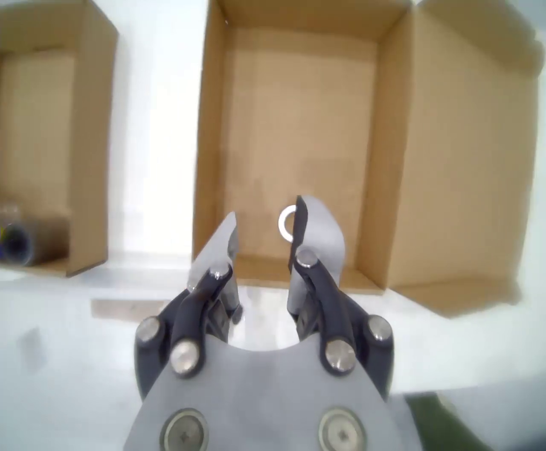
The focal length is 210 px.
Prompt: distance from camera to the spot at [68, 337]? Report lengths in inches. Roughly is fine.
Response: roughly 12 in

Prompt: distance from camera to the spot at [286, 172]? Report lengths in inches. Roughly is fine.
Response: roughly 11 in

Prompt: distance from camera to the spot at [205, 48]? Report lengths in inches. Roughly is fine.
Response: roughly 8 in

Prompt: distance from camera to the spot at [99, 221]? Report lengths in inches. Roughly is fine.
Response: roughly 10 in

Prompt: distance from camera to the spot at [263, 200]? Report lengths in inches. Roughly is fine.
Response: roughly 11 in

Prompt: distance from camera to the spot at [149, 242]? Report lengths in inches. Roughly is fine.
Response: roughly 11 in

